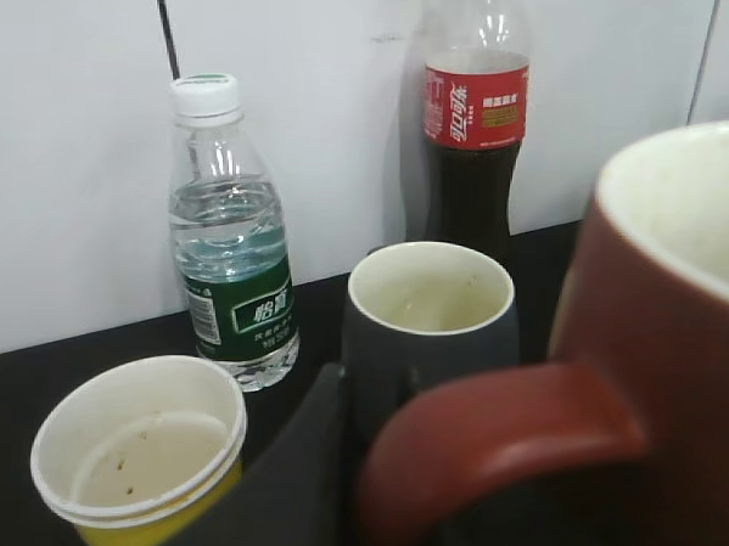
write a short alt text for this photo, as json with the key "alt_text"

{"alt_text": "cups and two drink bottles on a dark surface in front of a white panel"}

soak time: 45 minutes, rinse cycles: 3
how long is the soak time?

45 minutes

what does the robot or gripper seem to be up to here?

handling cups, it seems

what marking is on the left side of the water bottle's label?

there's a barcode printed on a white patch.

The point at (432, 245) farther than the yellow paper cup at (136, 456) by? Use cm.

6.5 centimeters

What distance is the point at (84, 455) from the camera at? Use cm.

23.1 centimeters

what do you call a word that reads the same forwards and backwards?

it's called a palindrome.

